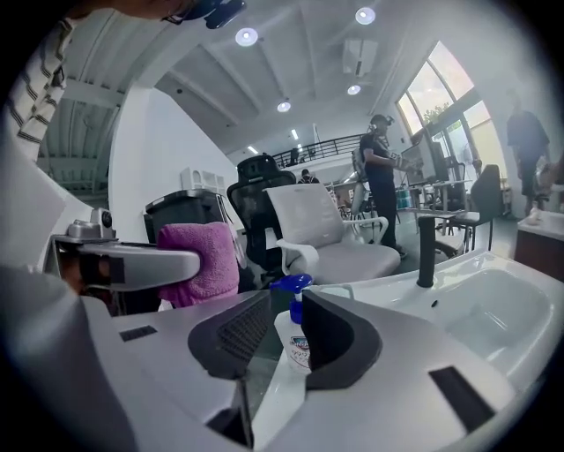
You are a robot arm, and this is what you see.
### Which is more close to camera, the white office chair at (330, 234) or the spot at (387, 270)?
the spot at (387, 270)

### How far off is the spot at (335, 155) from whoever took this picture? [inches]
189in

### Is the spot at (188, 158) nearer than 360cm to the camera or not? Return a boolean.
true

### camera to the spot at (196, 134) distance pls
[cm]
233cm

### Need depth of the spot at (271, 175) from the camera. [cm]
86cm

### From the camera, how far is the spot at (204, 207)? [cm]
89cm

